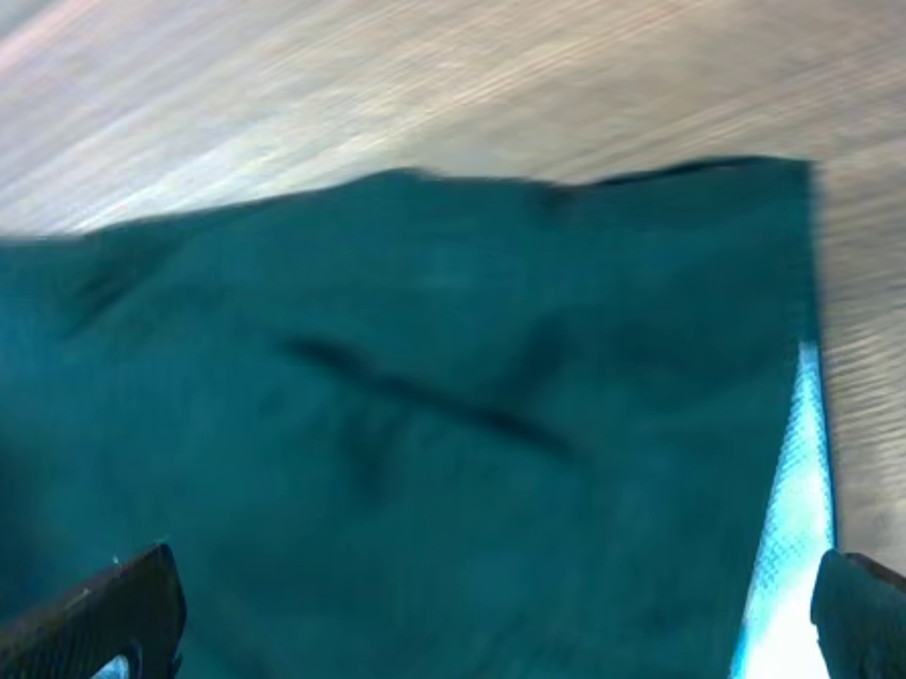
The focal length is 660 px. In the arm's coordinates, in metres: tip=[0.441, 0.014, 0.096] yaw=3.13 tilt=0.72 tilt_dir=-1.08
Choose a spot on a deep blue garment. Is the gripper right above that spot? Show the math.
Deep blue garment: at (411, 385)
Where the gripper would land: (651, 527)
Gap right in the image ≈ -0.081 m
Gap up in the image ≈ 0.044 m
Image right, in the arm's axes = (cos(yaw), sin(yaw)) = (cos(3.13), sin(3.13)) = (-1.000, 0.012)
Image up, in the arm's axes = (-sin(yaw), cos(yaw)) = (-0.012, -1.000)
Move = gap right · image right + gap up · image up = -0.081 · (-1.000, 0.012) + 0.044 · (-0.012, -1.000) = (0.080, -0.045) m
New position = tip + move = (0.441, 0.014) + (0.080, -0.045) = (0.521, -0.031) m
Distance to move = √(0.080² + (-0.045)²) = 0.092 m
Lined up (within 0.02 m)? 0.092 ≥ 0.02, so no
